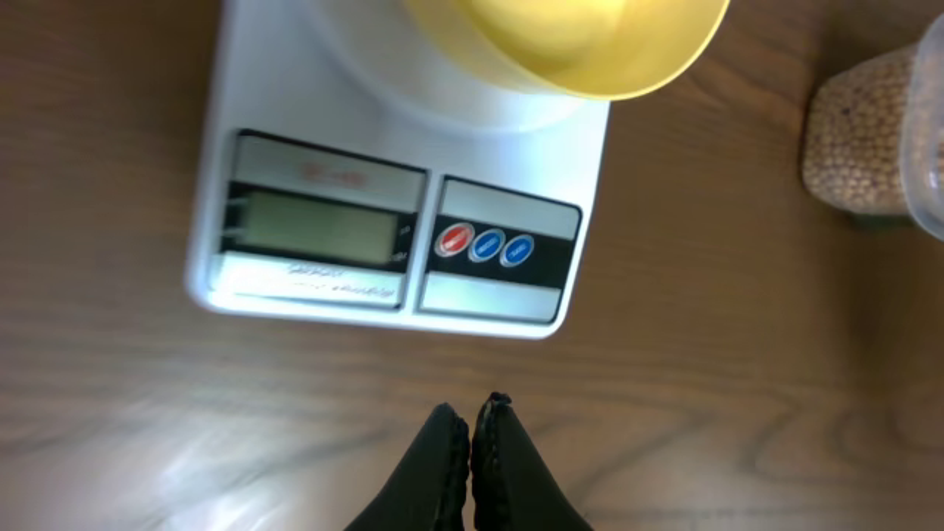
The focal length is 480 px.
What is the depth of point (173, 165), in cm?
16.4
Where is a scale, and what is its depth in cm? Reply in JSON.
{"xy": [398, 177], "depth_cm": 17.6}
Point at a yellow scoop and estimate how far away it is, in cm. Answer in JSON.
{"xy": [587, 49], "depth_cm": 17.7}
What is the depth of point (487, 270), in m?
0.20
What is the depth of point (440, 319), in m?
0.20
